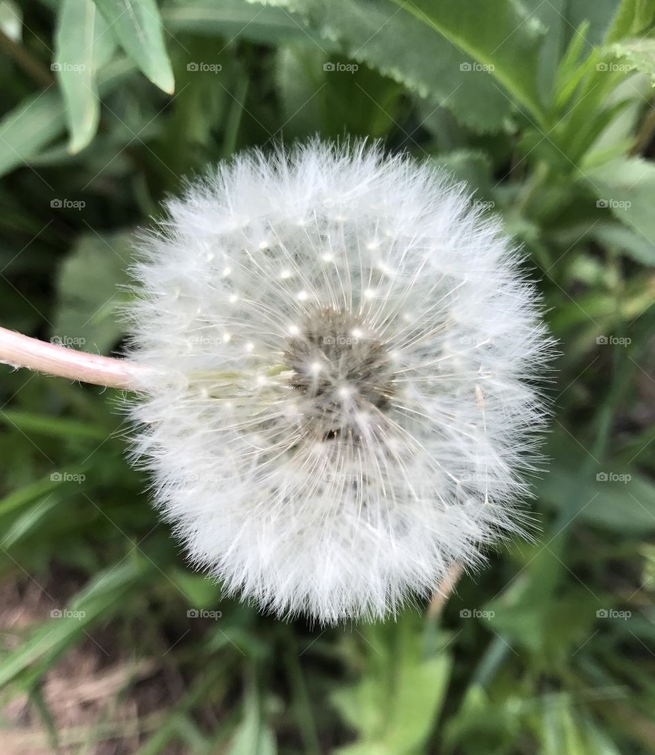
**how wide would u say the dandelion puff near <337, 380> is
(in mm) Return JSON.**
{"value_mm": 44}

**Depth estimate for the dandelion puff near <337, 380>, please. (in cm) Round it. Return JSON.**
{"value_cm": 9}

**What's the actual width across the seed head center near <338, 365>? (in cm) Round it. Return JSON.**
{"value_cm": 1}

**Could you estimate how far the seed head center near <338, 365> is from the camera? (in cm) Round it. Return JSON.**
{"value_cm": 9}

